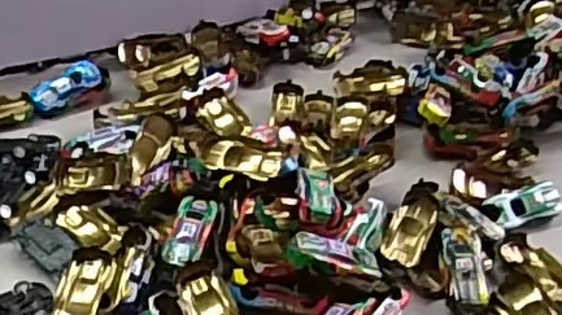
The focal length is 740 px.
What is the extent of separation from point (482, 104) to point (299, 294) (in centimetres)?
26.8

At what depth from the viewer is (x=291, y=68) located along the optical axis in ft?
2.32

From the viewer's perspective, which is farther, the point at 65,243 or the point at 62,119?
the point at 62,119

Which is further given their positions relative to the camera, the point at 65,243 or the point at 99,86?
the point at 99,86

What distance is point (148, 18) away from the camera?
1.24 m

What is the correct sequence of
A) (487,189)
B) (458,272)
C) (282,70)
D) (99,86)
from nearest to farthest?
(458,272), (487,189), (99,86), (282,70)

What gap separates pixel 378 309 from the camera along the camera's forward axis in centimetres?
45.9

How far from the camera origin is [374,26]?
77.4 cm

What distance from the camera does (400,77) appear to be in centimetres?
64.6

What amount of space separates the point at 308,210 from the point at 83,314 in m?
0.16

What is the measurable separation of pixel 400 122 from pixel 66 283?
318 millimetres

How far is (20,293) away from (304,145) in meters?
0.25

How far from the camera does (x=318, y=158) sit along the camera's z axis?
60.5 centimetres

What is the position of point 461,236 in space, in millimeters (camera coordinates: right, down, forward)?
(125, 55, 517)

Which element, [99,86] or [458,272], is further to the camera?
[99,86]

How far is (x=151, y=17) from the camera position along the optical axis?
1.25 meters

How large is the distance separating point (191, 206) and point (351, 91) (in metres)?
0.19

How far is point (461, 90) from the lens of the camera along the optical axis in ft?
2.09

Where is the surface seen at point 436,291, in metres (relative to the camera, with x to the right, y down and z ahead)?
(0.106, 0.092, 0.507)

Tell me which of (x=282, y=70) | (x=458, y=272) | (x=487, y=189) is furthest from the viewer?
(x=282, y=70)

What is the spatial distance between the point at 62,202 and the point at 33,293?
8.0 centimetres

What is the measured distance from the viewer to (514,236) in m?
0.54

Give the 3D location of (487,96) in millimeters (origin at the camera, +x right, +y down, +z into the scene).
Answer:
(173, -51, 637)
